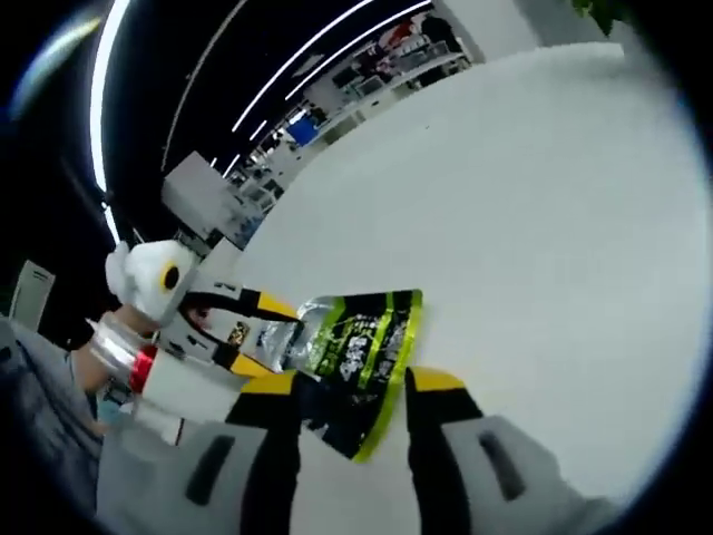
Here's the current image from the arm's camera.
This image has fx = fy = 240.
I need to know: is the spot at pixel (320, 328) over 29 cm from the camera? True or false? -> False.
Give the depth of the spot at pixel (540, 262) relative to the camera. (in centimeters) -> 10.6
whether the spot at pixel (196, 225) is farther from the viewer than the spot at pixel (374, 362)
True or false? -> True.
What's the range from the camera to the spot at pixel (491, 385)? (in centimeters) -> 8.9
